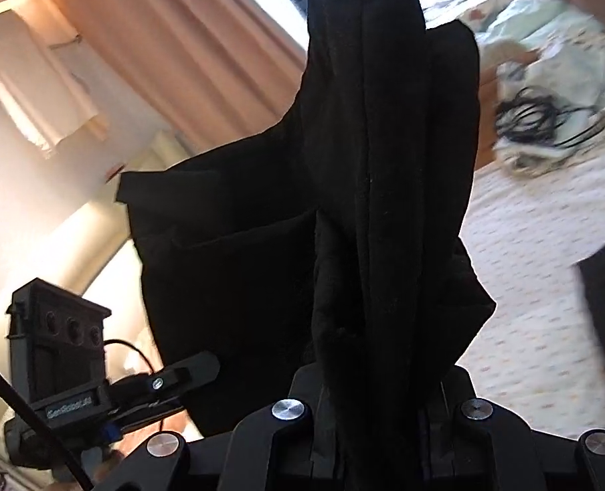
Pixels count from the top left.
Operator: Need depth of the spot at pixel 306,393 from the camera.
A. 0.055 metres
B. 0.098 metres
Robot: B. 0.098 metres
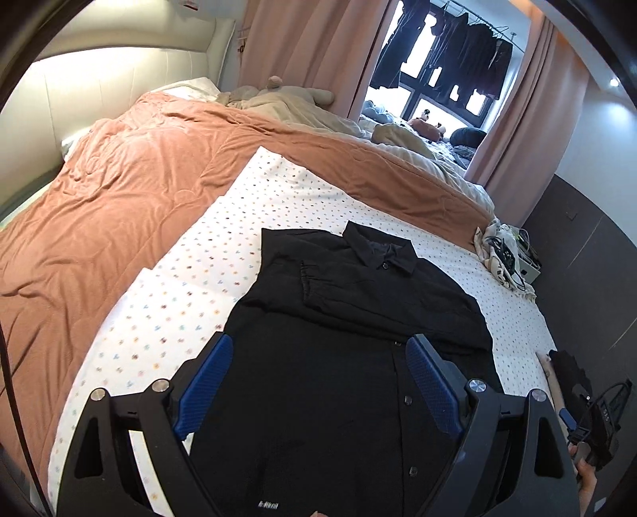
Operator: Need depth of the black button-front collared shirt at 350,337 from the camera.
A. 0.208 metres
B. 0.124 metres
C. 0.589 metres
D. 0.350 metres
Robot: D. 0.350 metres
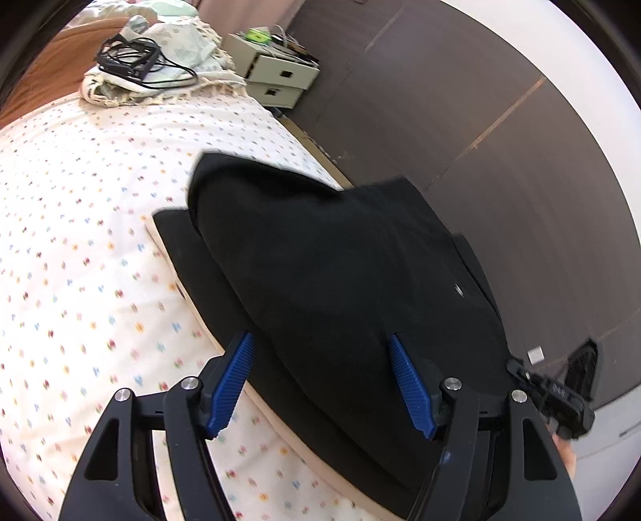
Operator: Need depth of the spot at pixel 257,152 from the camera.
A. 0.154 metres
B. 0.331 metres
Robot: B. 0.331 metres
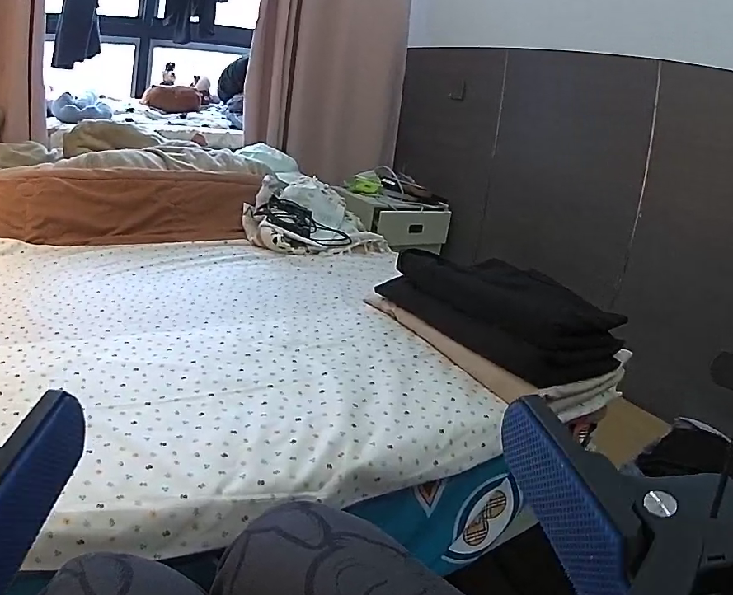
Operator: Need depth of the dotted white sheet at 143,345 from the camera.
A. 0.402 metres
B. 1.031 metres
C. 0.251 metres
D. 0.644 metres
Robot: D. 0.644 metres
